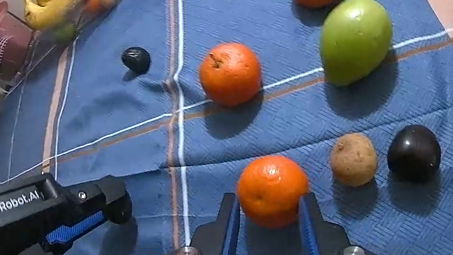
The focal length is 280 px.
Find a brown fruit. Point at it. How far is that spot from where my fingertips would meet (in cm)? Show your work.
Where the fingertips would meet: at (268, 206), depth ≈ 12.9 cm
Brown fruit: at (353, 158), depth ≈ 12.7 cm
Forward = object depth − fingertip depth = 12.7 − 12.9 = -0.2 cm
Right of the fingertips ≈ 4.0 cm
Down from the fingertips ≈ -2.3 cm
Total distance = √(forward² + right² + down²) = √((-0.2)² + 4.0² + (-2.3)²) = 4.6 cm
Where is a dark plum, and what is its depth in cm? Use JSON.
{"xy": [414, 152], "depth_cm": 11.7}
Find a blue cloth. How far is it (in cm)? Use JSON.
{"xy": [426, 226], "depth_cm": 12.0}
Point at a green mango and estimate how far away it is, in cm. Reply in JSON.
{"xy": [355, 40], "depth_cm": 13.2}
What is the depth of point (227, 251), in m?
0.08
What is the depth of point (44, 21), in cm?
27.9
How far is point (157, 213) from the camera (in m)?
0.18
